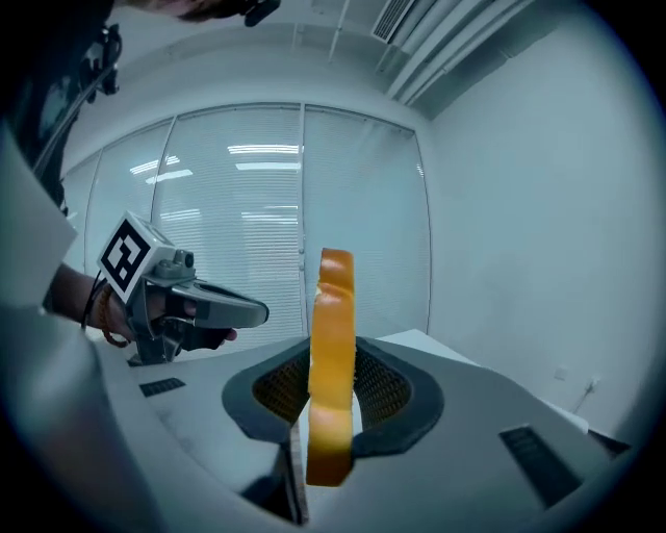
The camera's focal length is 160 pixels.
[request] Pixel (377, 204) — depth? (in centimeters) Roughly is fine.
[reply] 107 cm
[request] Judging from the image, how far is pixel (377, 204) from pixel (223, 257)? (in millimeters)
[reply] 1093 mm
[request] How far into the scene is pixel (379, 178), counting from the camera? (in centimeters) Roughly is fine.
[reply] 107 cm
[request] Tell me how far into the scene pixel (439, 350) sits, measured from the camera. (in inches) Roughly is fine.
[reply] 21 in
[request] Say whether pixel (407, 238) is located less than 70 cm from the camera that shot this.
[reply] No
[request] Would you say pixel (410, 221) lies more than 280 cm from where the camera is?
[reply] No
